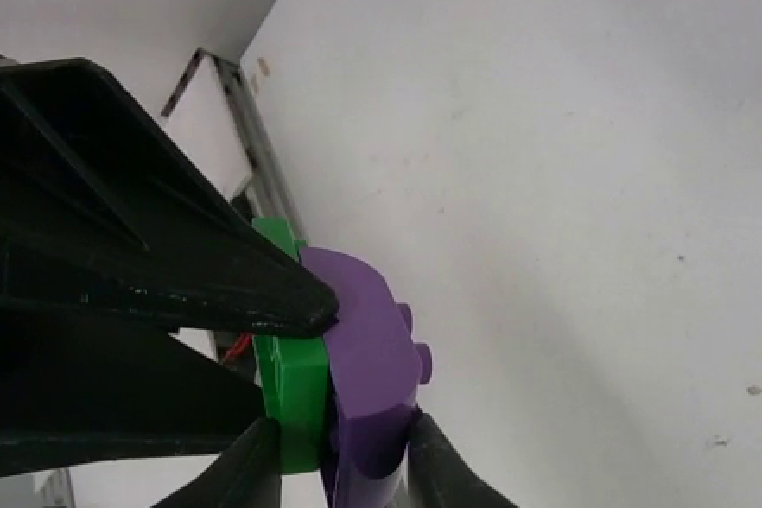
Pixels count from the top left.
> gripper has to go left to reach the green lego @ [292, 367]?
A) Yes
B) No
A
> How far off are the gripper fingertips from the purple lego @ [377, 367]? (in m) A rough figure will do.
0.02 m
